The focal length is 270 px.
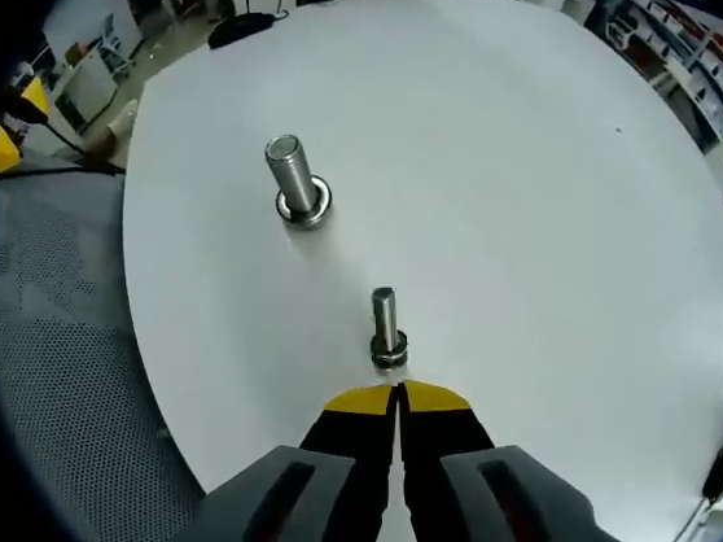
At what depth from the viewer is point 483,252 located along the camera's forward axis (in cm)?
17.2

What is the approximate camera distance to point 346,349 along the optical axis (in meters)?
0.158

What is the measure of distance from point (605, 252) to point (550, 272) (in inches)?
3.02

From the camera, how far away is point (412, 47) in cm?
24.8

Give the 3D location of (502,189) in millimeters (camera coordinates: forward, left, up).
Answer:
(186, -108, 63)

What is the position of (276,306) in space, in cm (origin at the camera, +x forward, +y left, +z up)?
(16.6, 5.3, -2.2)

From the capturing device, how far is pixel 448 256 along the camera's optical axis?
0.565ft

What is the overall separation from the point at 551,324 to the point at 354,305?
13.6 cm

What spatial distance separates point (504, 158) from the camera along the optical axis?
0.195 meters

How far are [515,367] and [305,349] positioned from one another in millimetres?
133

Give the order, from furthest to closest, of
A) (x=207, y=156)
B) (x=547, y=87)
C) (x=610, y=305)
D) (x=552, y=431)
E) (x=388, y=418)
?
(x=547, y=87) > (x=207, y=156) > (x=610, y=305) > (x=552, y=431) > (x=388, y=418)

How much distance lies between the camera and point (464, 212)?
18.1 centimetres

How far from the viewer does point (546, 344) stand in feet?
0.499

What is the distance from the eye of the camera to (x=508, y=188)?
0.612 ft

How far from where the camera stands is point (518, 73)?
9.39 inches

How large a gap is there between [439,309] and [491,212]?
8.3cm

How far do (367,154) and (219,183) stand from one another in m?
0.122

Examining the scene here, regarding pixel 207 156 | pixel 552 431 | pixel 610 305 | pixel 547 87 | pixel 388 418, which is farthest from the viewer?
pixel 547 87

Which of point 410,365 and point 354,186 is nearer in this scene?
point 410,365

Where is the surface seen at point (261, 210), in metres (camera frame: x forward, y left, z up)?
(0.186, 0.073, 0.043)

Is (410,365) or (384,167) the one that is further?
(384,167)

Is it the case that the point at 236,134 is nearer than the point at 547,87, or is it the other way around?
the point at 236,134

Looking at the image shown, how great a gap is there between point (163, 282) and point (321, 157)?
158 millimetres
